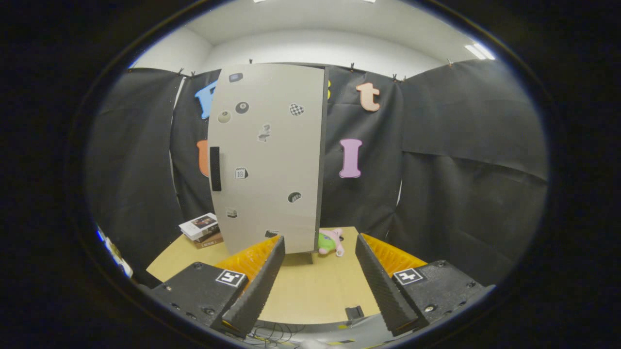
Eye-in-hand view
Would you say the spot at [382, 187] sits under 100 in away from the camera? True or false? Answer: True
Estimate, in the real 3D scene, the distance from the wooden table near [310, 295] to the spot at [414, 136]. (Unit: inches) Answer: 48.9 in
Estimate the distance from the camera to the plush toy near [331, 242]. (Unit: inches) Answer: 29.2 in
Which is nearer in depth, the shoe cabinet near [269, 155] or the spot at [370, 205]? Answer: The shoe cabinet near [269, 155]
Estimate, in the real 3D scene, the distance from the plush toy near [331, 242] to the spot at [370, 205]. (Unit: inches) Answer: 23.1 in
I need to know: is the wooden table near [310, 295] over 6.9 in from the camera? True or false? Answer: True
